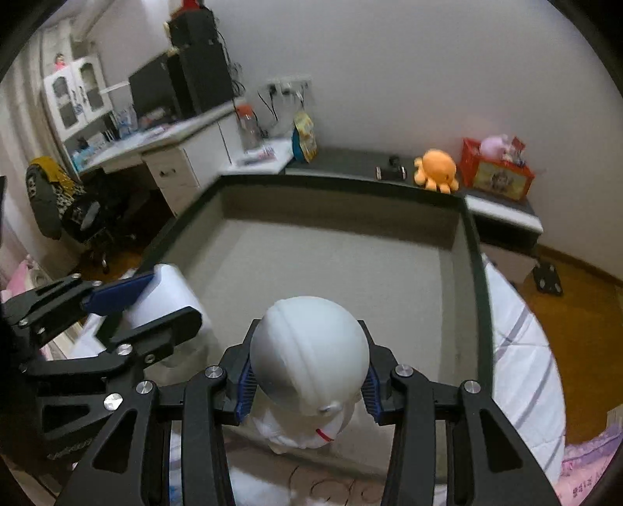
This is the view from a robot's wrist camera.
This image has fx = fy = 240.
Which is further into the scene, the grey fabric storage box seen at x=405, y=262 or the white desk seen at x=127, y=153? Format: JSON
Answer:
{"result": "white desk"}
